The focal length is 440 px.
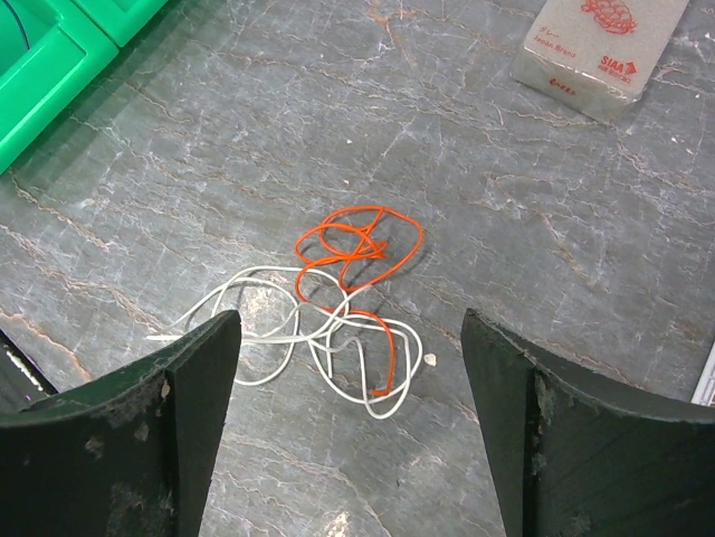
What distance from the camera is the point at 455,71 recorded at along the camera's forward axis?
26.9 cm

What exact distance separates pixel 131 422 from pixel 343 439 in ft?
0.54

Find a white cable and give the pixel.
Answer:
(336, 319)

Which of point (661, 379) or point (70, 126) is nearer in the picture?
point (661, 379)

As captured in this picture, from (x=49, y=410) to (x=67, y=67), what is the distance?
0.24 meters

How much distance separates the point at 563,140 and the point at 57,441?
0.902ft

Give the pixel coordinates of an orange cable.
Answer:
(341,250)

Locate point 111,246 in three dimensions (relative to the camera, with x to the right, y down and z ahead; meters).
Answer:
(-0.145, -0.013, 0.257)

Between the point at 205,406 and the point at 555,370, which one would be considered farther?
the point at 205,406

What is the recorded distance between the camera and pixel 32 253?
25.9 cm

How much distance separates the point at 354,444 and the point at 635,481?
0.599 feet

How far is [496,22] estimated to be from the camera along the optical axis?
27.5cm

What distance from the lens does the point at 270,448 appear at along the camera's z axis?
22.9 centimetres

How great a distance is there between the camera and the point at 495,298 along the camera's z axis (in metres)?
0.24

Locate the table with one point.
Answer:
(559, 224)

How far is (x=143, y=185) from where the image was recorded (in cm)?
26.4

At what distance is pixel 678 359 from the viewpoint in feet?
0.75

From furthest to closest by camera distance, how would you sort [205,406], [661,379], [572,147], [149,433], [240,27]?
[240,27]
[572,147]
[661,379]
[205,406]
[149,433]

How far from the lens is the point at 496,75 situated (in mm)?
267

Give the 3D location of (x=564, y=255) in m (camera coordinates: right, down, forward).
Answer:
(0.116, -0.008, 0.242)
